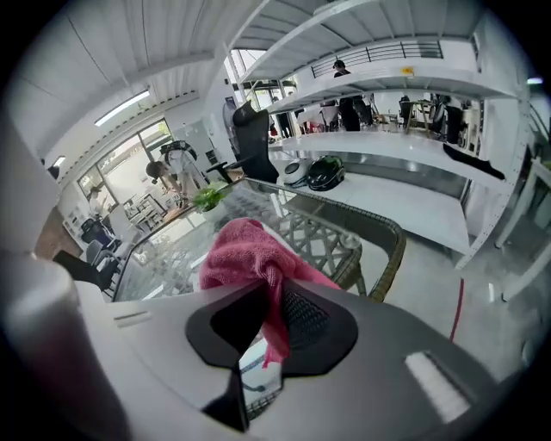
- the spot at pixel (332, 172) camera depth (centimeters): 111.8
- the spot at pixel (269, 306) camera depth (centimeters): 9.8
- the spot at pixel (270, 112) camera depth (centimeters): 100.5
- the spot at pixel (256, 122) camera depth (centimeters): 97.0
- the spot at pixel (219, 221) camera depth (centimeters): 35.0
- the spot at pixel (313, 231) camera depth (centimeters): 23.0
